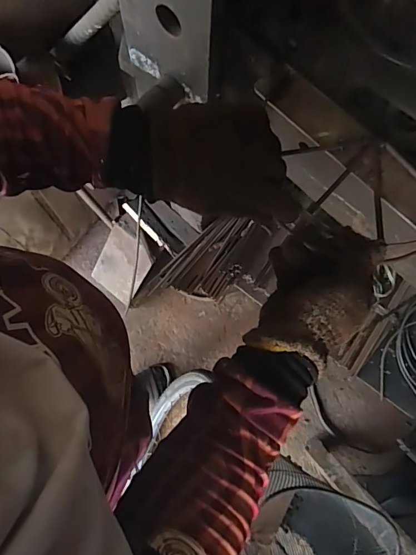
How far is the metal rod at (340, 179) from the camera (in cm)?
41.4
